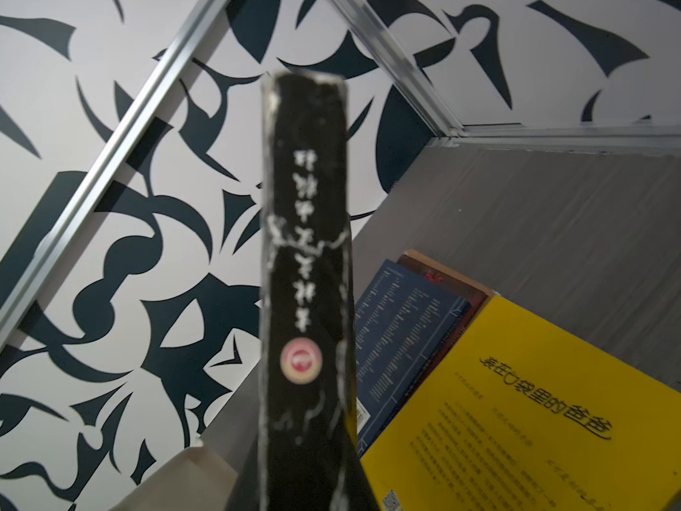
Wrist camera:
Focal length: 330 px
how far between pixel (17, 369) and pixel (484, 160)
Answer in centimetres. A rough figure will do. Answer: Roughly 86 cm in a straight line.
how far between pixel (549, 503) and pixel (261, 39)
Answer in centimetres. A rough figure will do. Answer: Roughly 60 cm in a straight line.
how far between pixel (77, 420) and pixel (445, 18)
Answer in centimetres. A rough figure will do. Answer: Roughly 92 cm in a straight line.
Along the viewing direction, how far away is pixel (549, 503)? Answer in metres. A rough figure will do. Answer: Close to 0.21 m.
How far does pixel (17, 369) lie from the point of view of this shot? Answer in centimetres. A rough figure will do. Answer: Around 54 cm.
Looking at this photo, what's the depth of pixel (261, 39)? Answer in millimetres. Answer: That's 499 mm.
